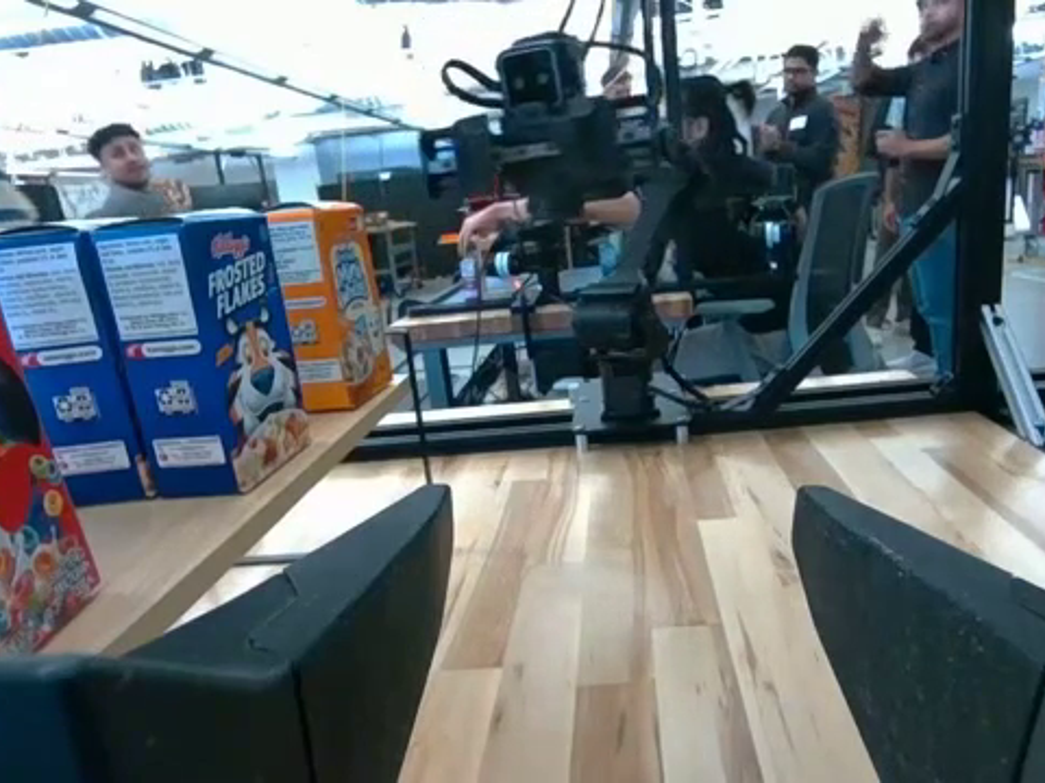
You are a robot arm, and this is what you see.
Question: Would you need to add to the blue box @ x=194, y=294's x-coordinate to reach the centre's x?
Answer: Yes.

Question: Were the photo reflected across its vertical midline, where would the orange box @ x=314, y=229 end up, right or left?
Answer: Right.

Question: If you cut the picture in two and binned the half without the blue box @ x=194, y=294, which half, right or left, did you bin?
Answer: Right.

